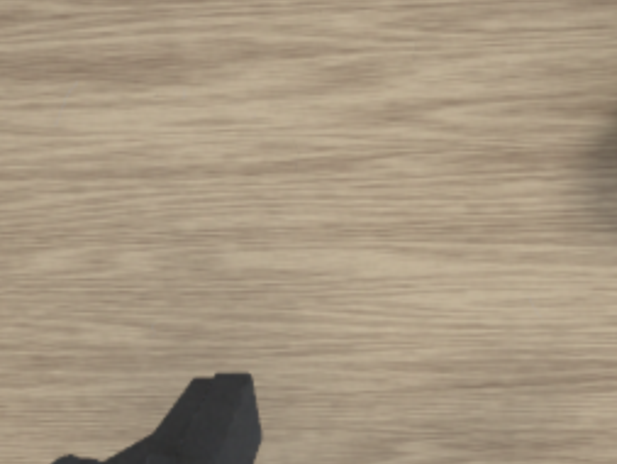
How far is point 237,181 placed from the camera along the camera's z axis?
210mm

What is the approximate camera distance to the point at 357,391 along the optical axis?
23.7 cm

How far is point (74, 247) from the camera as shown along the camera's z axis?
0.233 metres

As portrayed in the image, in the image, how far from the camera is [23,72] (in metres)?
0.208

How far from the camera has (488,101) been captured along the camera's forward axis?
182 millimetres

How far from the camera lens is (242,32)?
0.189 m

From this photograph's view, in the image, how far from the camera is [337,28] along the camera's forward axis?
0.182 m

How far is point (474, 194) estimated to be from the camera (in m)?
0.195
